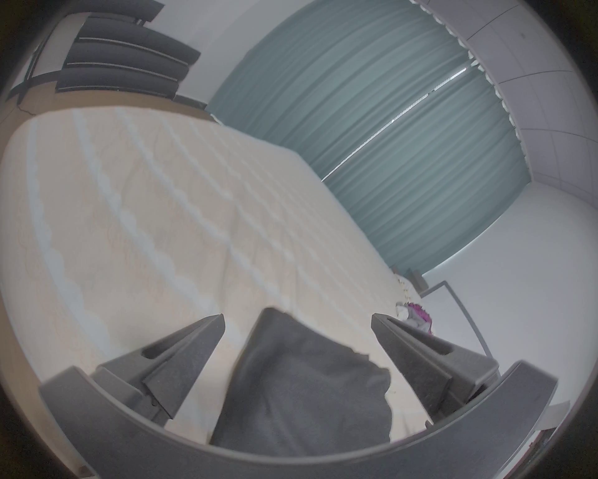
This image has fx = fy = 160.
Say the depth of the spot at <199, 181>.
Approximately 20.4 cm.
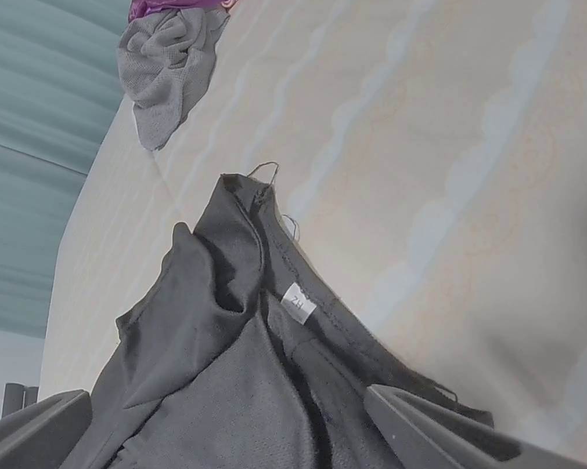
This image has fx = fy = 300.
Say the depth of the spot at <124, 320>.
Approximately 23.7 cm.
